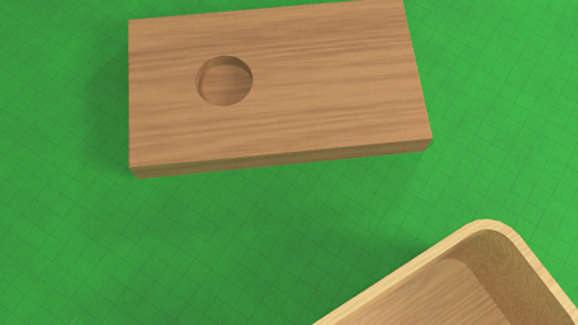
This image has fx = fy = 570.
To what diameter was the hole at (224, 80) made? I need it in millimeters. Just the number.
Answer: 35
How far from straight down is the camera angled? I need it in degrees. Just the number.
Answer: 22
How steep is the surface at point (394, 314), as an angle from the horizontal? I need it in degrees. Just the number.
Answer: 0
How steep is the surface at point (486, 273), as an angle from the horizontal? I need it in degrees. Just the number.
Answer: 90
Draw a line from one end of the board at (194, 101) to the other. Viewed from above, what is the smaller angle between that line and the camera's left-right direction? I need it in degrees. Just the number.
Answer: 6
